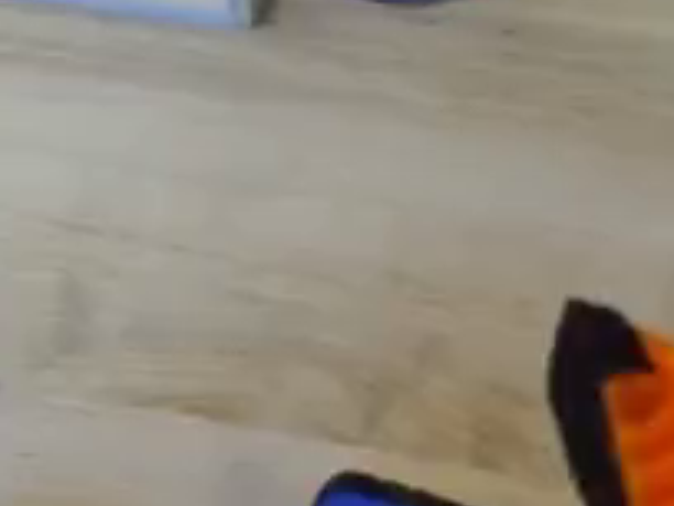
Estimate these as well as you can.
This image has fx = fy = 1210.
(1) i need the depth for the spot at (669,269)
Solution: I'd estimate 424 mm.
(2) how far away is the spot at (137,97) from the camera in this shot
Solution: About 462 mm.
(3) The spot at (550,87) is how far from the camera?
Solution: About 462 mm.
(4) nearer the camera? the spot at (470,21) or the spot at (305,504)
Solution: It's the spot at (305,504).
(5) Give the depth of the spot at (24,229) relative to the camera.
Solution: About 433 mm from the camera.
